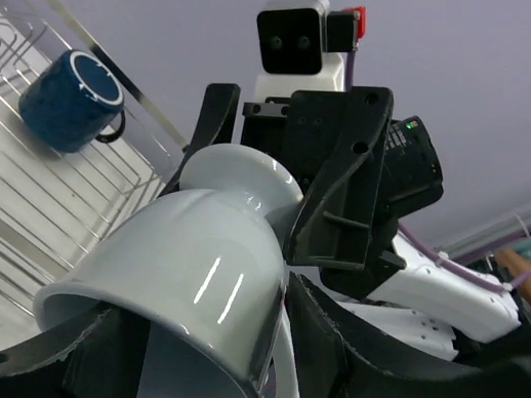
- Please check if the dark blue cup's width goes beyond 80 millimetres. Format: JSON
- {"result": true}
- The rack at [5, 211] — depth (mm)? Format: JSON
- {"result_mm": 403}
